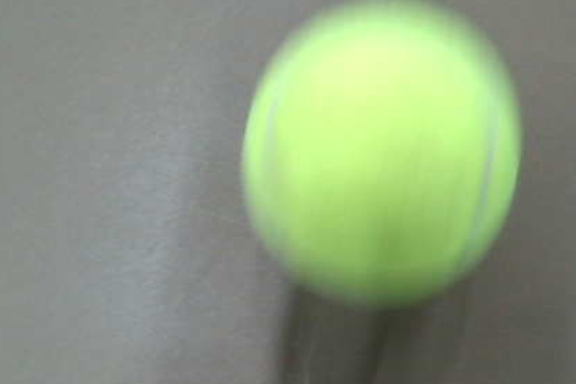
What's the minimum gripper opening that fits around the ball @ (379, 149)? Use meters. around 0.078 m
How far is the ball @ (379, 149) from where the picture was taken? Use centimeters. around 14.1 cm
